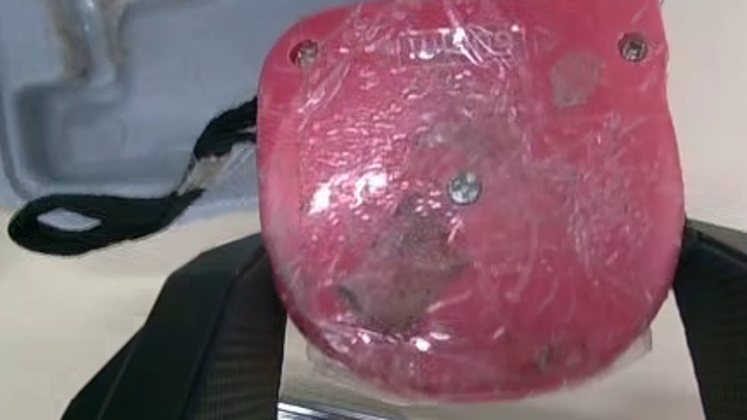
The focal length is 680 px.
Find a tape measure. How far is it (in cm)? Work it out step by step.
Position in the image: (467, 254)
Endpoints: (262, 214), (680, 178)
Span in the image = sqrt((680 - 262)^2 + (214 - 178)^2) = 420 px
Actual span: about 5.6 cm
Distance from the camera = focal length * actual span / span in the image = 680 * 5.6 / 420 = 9.1 cm
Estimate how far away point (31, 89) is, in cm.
15.9
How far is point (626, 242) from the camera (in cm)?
8.8
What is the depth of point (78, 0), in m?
0.161
